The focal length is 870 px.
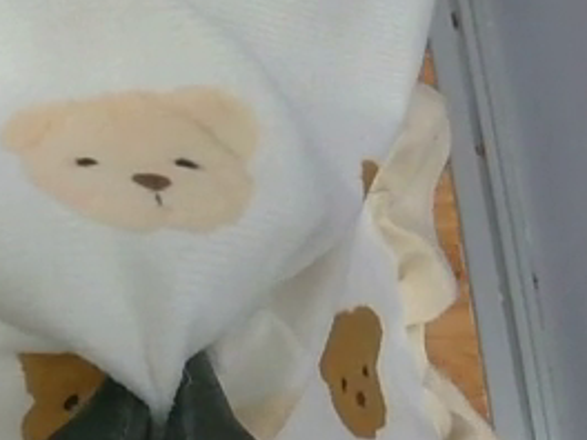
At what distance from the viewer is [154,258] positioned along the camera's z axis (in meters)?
0.12

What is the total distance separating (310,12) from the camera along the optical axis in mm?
161

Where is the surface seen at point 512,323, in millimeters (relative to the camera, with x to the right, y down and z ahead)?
(138, 66, 563)

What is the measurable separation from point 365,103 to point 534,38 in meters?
0.47

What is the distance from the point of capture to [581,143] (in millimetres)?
575

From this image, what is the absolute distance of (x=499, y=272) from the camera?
57.0 cm

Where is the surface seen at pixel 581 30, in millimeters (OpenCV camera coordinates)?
(182, -121, 576)

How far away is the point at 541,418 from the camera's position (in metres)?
0.56

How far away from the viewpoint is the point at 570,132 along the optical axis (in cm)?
58.4

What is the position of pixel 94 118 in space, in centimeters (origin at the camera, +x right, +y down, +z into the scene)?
(-3.0, -1.5, 12.9)

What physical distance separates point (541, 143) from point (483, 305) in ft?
0.43

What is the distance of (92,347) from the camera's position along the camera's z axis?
118 millimetres

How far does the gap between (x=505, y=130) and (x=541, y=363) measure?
160 mm

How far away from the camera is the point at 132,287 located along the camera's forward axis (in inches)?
4.70

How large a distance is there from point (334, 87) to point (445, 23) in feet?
1.52

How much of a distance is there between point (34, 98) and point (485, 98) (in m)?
0.51

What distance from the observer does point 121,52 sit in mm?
133

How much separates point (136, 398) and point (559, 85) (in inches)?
20.82
